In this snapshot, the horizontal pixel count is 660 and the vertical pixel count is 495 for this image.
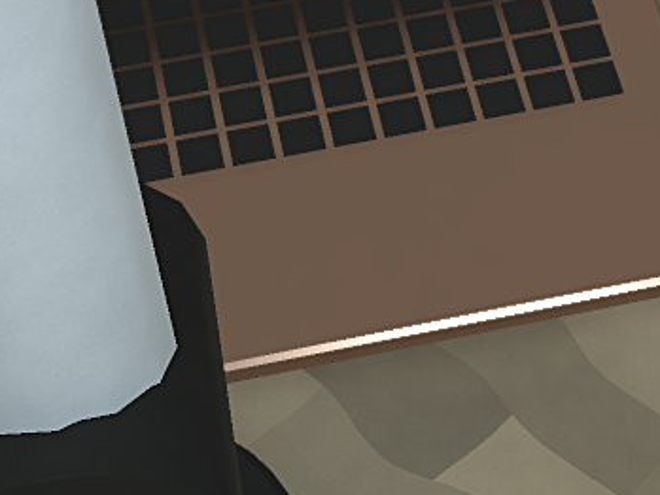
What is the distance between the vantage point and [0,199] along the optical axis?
1.478 ft

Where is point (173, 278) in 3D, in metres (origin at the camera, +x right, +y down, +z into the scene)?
(-0.042, 0.008, 0.571)

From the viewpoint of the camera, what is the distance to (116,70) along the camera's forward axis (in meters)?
0.81

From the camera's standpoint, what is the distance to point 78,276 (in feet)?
1.58

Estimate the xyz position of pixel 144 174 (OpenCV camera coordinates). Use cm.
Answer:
(-6.8, -2.7, 78.0)

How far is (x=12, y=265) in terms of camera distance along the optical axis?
46.9 centimetres

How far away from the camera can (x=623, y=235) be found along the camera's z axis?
75.0 cm

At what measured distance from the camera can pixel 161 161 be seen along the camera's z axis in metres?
0.78

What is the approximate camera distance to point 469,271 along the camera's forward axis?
2.448 ft

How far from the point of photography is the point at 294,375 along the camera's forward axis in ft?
2.43

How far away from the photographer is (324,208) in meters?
0.77
